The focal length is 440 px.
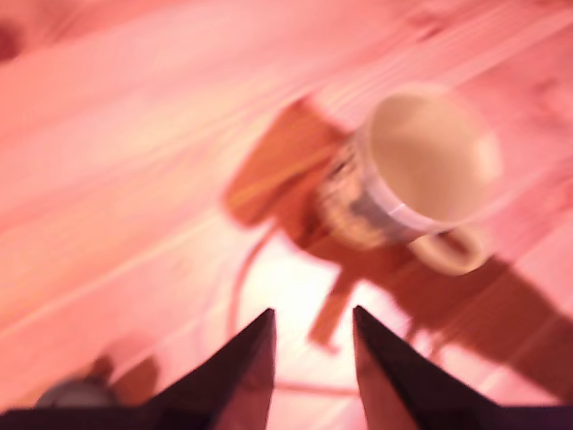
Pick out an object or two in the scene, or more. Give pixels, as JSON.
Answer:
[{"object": "cup", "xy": [409, 176]}]

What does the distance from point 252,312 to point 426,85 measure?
224 millimetres

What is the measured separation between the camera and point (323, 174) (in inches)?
11.94

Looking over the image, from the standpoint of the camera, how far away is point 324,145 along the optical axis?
309 mm

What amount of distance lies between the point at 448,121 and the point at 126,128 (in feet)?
0.625

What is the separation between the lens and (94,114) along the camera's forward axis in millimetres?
273

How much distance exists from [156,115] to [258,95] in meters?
0.069

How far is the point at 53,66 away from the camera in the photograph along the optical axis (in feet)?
0.897

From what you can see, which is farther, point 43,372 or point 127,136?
point 127,136

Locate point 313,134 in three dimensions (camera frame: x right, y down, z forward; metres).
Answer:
(0.019, -0.057, 0.309)

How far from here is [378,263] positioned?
296 millimetres

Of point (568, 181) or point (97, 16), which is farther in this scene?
point (568, 181)

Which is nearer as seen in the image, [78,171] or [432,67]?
[78,171]

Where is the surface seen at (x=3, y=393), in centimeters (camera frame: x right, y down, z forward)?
(-14.1, 9.0, 22.3)

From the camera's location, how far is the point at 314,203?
0.295m

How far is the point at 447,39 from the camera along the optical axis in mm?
367

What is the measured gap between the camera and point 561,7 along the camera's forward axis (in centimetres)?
41.8

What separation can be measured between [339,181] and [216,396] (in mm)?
184
